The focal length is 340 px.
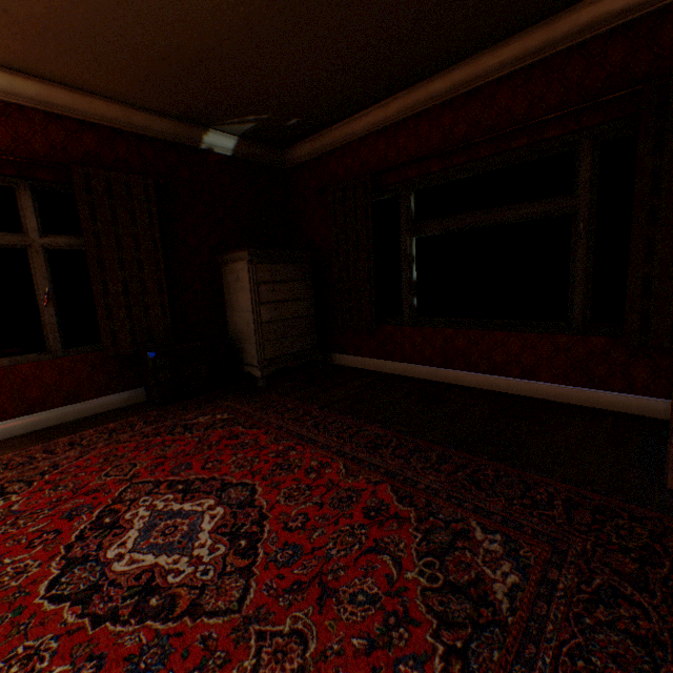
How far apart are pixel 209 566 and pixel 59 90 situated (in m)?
4.20

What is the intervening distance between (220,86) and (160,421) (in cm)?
333

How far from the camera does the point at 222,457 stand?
8.02 ft

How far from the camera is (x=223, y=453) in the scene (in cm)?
249

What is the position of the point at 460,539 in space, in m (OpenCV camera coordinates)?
(0.57, 0.94, 1.55)

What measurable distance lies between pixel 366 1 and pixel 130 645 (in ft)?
12.5

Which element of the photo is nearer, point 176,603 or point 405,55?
point 176,603

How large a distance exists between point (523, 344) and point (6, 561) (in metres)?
3.92

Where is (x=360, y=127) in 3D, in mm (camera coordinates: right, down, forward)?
(288, -2544, 4102)

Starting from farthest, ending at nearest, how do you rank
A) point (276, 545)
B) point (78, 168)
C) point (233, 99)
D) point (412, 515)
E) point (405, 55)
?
point (233, 99) > point (78, 168) > point (405, 55) > point (412, 515) > point (276, 545)

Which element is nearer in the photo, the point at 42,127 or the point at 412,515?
the point at 412,515

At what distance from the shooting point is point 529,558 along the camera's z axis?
1.42 metres

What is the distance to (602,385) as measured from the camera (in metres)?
2.92

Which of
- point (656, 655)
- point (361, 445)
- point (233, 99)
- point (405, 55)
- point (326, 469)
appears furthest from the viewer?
point (233, 99)

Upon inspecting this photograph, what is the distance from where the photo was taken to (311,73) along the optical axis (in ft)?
10.5

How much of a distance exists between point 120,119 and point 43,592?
13.5 ft

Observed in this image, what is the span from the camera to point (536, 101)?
291 centimetres

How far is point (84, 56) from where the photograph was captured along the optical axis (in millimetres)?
2789

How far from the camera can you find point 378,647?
112 centimetres

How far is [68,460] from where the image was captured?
102 inches

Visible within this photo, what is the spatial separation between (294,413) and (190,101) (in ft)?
11.3

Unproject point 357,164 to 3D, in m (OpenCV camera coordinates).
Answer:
(0.26, -2.19, 4.29)

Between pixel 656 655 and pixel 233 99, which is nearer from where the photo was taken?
pixel 656 655
